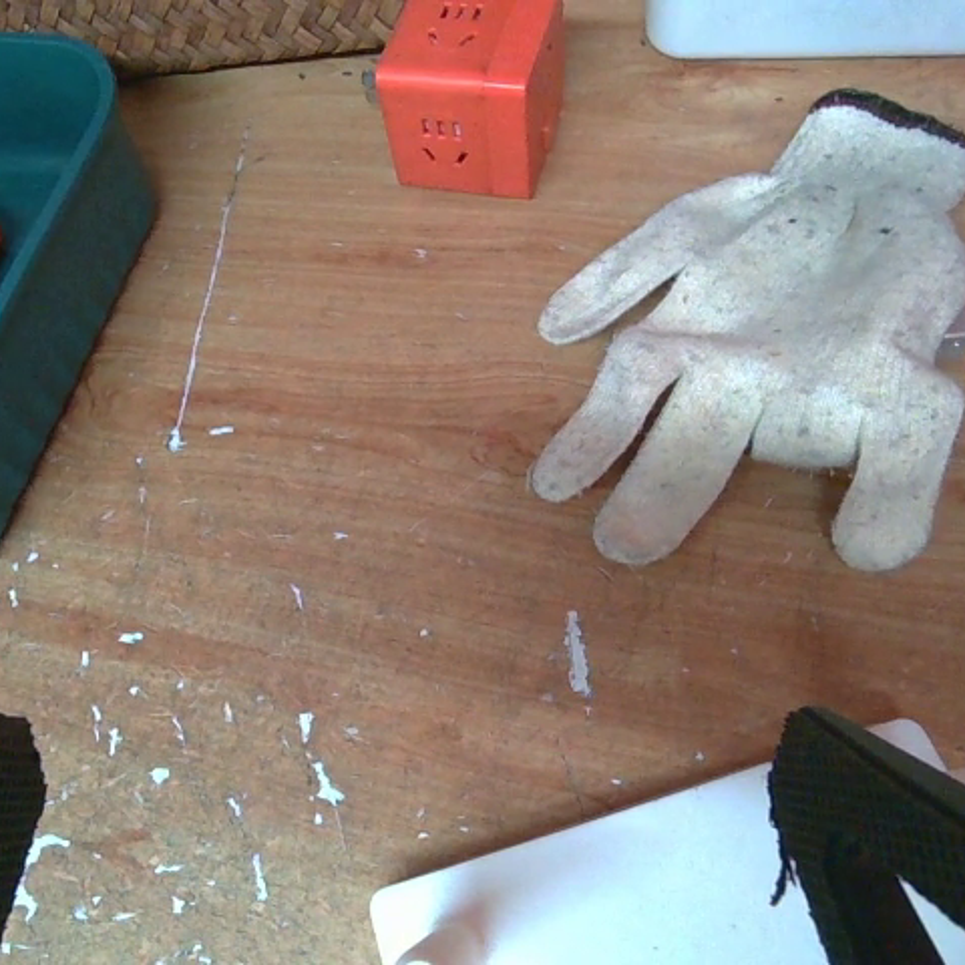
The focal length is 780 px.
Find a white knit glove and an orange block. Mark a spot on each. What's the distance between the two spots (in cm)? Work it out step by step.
White knit glove: at (821, 270), depth ≈ 27.0 cm
Orange block: at (473, 69), depth ≈ 28.2 cm
Gap across the image ≈ 14.2 cm
Depth gap = 28.2 - 27.0 = 1.2 cm
Total distance = √(gap across the image² + depth gap²) = √(14.2² + 1.2²) = 14.3 cm
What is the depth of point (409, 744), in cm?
24.6
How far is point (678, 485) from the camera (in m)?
0.26
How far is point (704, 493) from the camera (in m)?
0.25
